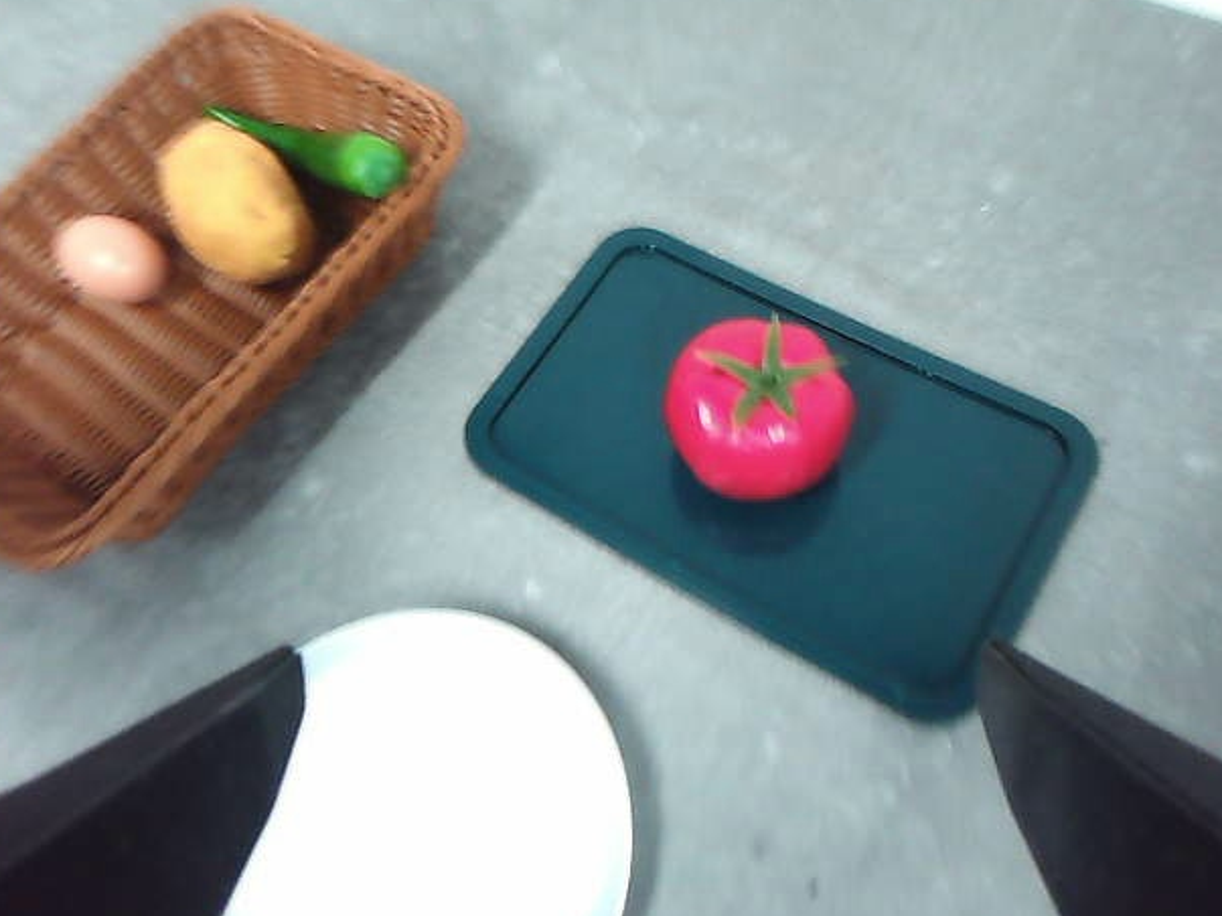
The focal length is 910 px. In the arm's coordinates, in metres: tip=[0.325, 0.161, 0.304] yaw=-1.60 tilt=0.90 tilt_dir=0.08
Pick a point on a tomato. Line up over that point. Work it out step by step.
Tomato: at (760, 408)
Going straight down, the gripper lands at: (732, 875)
Offset right in the image ≈ 0.022 m
Offset up in the image ≈ 0.164 m
Image right, in the arm's axes = (cos(yaw), sin(yaw)) = (cos(-1.60), sin(-1.60)) = (-0.029, -1.000)
Image up, in the arm's axes = (-sin(yaw), cos(yaw)) = (1.000, -0.029)
Move = offset right × image right + offset up × image up = 0.022 × (-0.029, -1.000) + 0.164 × (1.000, -0.029) = (0.163, -0.027) m
New position = tip + move = (0.325, 0.161) + (0.163, -0.027) = (0.488, 0.134) m
Length of the move = √(0.163² + (-0.027)²) = 0.165 m
Lined up before moving (within 0.02 m)? 0.165 ≥ 0.02, so no
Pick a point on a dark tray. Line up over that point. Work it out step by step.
Dark tray: at (969, 519)
Going straight down, the gripper lands at: (732, 875)
Offset right in the image ≈ 0.113 m
Offset up in the image ≈ 0.142 m
Image right, in the arm's axes = (cos(yaw), sin(yaw)) = (cos(-1.60), sin(-1.60)) = (-0.029, -1.000)
Image up, in the arm's axes = (-sin(yaw), cos(yaw)) = (1.000, -0.029)
Move = offset right × image right + offset up × image up = 0.113 × (-0.029, -1.000) + 0.142 × (1.000, -0.029) = (0.139, -0.117) m
New position = tip + move = (0.325, 0.161) + (0.139, -0.117) = (0.464, 0.044) m
Length of the move = √(0.139² + (-0.117)²) = 0.182 m
Lined up before moving (within 0.02 m)? 0.182 ≥ 0.02, so no
